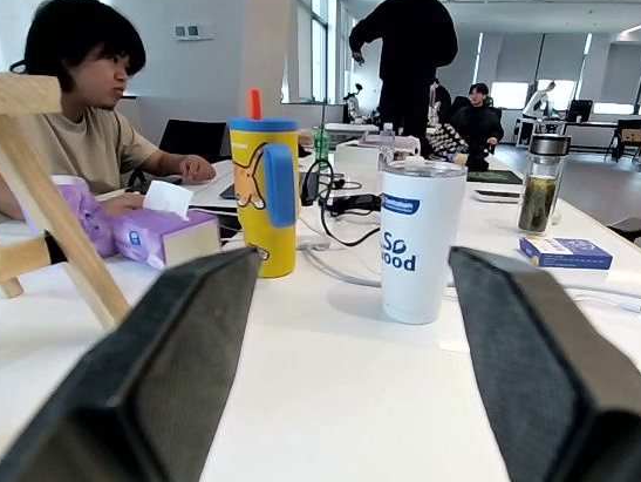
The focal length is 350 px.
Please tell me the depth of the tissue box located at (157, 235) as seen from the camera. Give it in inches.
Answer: 19.4in
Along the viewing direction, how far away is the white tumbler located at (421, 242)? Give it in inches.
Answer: 13.5in
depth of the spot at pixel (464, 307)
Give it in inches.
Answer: 3.5in
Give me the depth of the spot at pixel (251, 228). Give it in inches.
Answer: 18.5in
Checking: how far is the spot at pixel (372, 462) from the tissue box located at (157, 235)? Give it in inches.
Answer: 15.5in
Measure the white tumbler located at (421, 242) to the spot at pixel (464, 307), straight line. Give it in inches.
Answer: 10.3in
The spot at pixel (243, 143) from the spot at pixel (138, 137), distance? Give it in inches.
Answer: 33.3in
